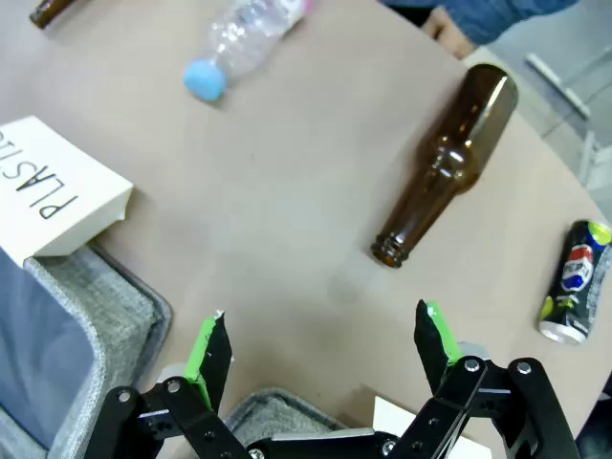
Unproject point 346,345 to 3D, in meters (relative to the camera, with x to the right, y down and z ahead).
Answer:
(0.030, 0.082, 0.250)

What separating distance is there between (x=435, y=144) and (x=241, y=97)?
0.505 feet

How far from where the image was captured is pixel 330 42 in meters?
0.27

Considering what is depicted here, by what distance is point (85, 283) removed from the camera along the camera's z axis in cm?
17.0

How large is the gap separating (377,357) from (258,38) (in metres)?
0.26

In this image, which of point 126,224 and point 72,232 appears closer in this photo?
point 72,232

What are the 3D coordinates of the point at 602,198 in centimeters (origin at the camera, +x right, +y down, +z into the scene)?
(136.0, -17.4, 116.9)

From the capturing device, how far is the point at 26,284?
0.713 ft

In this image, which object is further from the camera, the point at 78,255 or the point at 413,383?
the point at 413,383

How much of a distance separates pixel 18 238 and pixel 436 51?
0.36 metres

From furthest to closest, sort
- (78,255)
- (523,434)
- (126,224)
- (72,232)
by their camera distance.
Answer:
1. (126,224)
2. (78,255)
3. (72,232)
4. (523,434)

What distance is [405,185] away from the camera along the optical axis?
0.27 meters

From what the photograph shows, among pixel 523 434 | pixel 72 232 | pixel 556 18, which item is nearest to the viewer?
pixel 523 434

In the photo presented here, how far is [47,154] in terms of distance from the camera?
18.7 cm

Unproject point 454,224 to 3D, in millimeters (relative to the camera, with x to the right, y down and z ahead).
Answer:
(123, -10, 270)

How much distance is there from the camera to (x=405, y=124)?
0.898 feet

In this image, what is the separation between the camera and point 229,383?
0.775 feet

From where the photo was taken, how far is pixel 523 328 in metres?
0.27

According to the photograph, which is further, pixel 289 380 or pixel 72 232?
pixel 289 380

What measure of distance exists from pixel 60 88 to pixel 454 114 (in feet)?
1.12

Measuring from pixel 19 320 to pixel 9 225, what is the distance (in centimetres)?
13.4

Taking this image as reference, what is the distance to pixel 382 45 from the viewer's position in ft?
0.92

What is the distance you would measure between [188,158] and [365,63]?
0.17 metres
